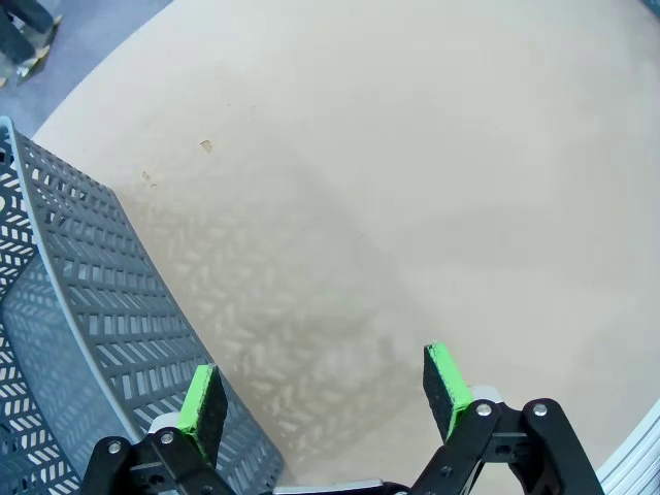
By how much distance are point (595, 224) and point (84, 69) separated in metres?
2.032

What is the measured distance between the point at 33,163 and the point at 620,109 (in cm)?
44.7

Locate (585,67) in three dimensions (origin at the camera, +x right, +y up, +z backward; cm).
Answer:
(22.9, 16.5, -24.8)

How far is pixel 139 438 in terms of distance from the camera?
0.408 feet

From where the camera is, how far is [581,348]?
8.78 inches

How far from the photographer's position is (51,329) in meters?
0.270

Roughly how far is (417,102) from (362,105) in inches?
1.63

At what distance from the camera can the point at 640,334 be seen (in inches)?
8.51

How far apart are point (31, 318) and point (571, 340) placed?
1.528 ft

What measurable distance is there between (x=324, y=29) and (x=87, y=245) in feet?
0.816

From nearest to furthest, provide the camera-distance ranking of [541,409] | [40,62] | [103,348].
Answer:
[541,409] → [103,348] → [40,62]

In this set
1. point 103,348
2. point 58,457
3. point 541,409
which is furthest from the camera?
point 58,457

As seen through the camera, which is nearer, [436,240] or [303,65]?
[436,240]

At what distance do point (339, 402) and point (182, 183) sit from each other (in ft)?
0.662

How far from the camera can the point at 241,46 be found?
0.937 feet

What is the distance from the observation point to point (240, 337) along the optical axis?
25.3 centimetres

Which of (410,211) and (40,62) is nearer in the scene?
(410,211)

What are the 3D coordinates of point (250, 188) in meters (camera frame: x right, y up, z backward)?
(-0.058, 0.047, -0.267)

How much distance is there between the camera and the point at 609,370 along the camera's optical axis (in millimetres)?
217

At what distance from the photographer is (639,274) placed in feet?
0.730

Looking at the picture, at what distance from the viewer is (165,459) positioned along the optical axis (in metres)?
0.081

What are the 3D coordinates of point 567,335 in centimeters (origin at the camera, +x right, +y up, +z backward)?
(17.2, -6.0, -22.6)
